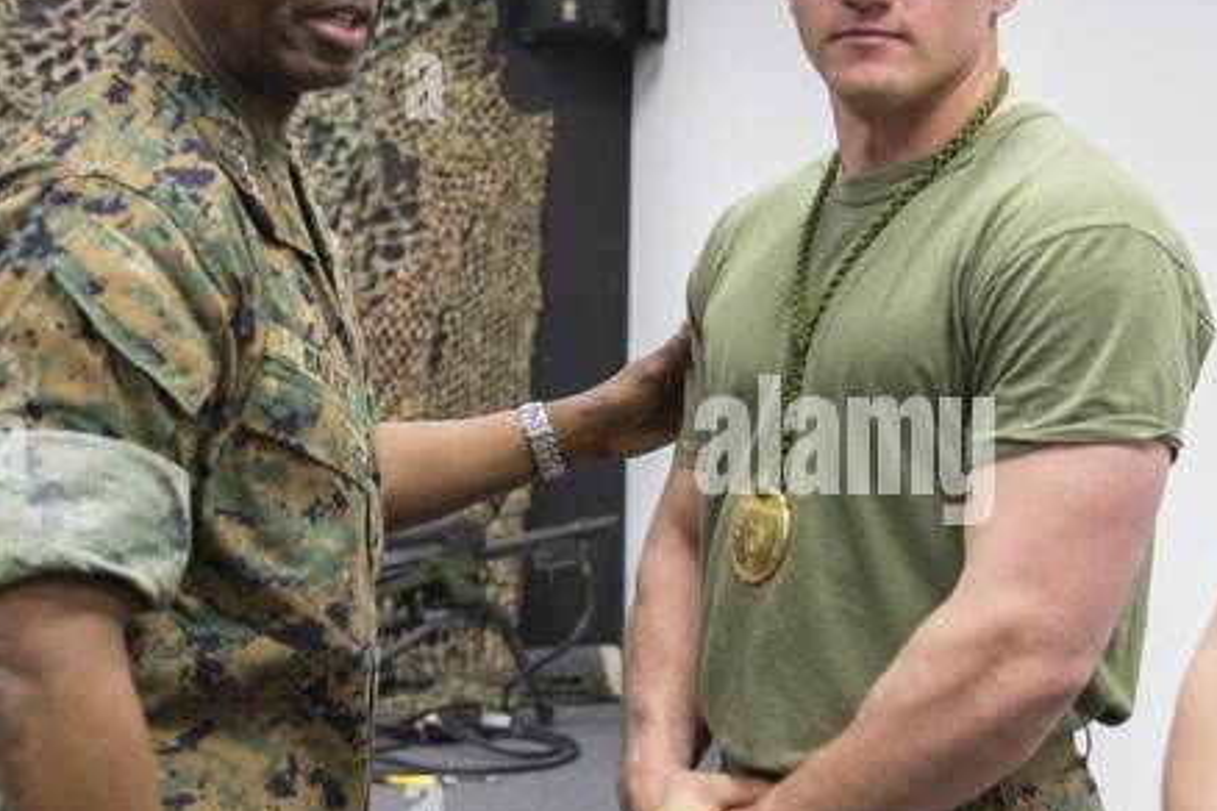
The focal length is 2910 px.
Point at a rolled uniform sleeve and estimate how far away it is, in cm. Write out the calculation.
Location: (76, 395)
Endpoints: (59, 579), (98, 193)
Apparent size = sqrt((98 - 59)^2 + (579 - 193)^2) = 388 px
Real size: about 22.6 cm
Distance from the camera = focal length * real size / apparent size = 2910 * 22.6 / 388 = 169.5 cm
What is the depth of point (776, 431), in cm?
213.5
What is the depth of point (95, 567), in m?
1.645
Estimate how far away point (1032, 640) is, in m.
1.931
